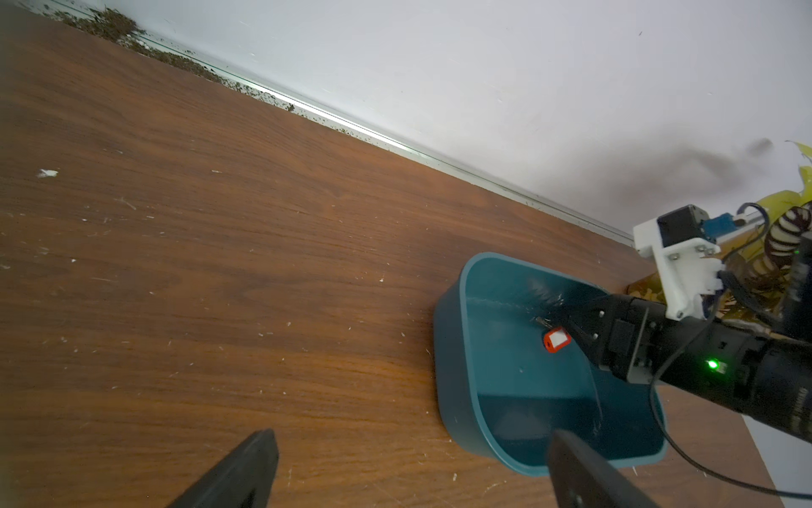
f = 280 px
**How far is it, along the gripper's heading, from the fingertips to the orange-red tag? Roughly is fine.**
Looks like 20 centimeters.

**right shift needed to reach the orange-red tag?**
Yep

